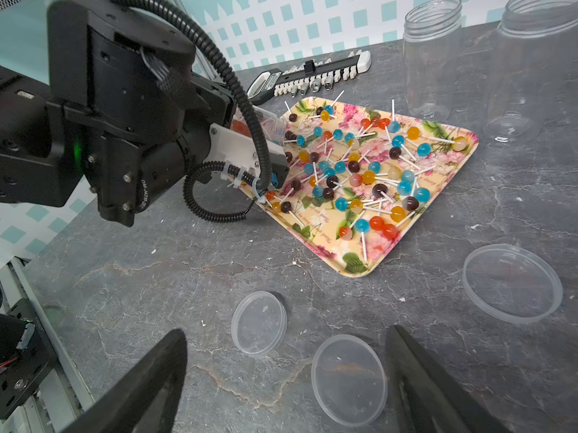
[request] If the gripper had to move its fingertip point to the jar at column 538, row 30, what x, y, z displacement in cm along the camera axes (x right, y down, z forward) would that be?
[reply] (20.6, -18.6, 10.1)
[request] Estimate the position of the lid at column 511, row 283 with respect to the gripper's fingertips: three numbers x, y, z in cm, camera axes x right, y down, z forward.
[reply] (17.3, 0.2, 8.9)
